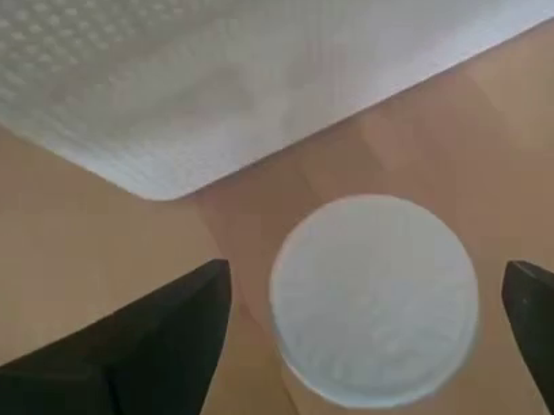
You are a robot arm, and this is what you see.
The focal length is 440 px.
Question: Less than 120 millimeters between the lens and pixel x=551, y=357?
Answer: yes

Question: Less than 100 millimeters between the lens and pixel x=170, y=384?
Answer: yes

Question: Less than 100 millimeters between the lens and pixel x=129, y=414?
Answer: yes

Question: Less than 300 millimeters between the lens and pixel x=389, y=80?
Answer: yes

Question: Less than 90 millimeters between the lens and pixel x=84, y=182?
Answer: no

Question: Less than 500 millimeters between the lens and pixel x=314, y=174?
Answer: yes

